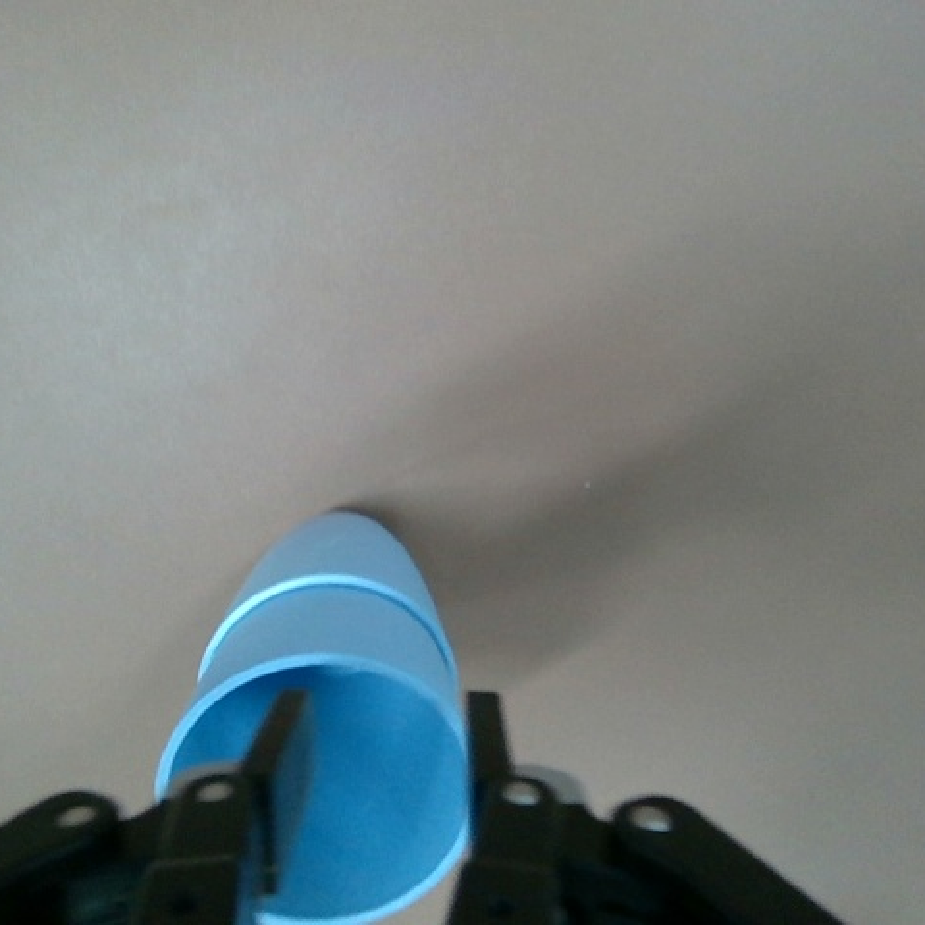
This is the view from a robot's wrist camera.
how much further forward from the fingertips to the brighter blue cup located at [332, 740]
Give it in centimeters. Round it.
7
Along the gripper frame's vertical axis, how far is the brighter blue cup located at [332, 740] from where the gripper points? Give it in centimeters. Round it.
3 down
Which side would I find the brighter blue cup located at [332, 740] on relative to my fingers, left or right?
left
